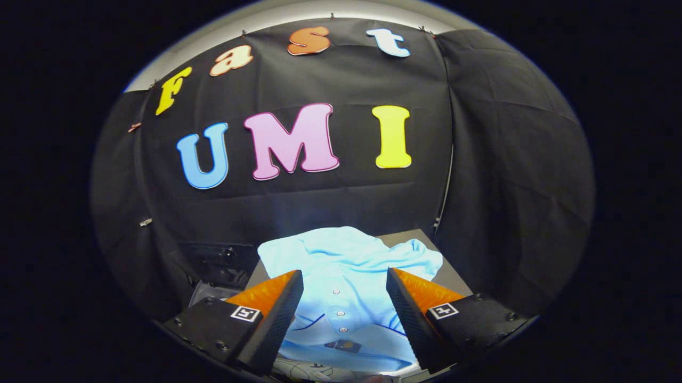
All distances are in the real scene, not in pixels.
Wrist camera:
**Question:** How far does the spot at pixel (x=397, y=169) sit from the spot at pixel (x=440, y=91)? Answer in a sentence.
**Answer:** Taking depth into account, the spot at pixel (x=440, y=91) and the spot at pixel (x=397, y=169) are 54.4 cm apart.

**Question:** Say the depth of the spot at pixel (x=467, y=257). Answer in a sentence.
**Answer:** The spot at pixel (x=467, y=257) appears at a camera distance of 69.4 cm.

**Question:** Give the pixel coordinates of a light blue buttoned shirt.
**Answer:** (x=346, y=271)

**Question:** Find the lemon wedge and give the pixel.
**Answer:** This photo doesn't show any lemon wedge.

